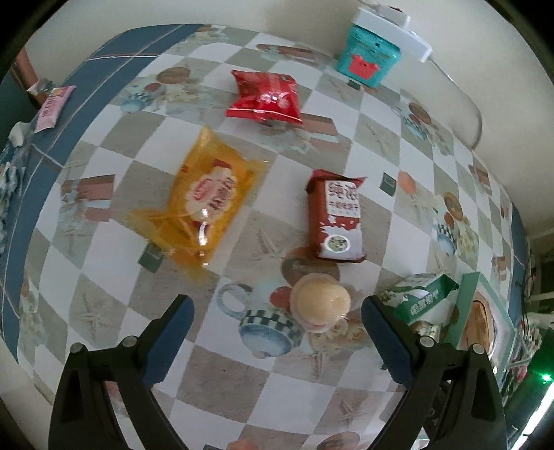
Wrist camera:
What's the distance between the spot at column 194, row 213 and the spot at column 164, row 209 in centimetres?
6.2
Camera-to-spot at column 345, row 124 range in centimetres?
21.4
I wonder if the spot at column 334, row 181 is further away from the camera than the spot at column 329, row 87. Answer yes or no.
No
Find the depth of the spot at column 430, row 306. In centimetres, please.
14.3
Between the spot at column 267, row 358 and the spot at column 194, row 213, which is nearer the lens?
spot at column 194, row 213
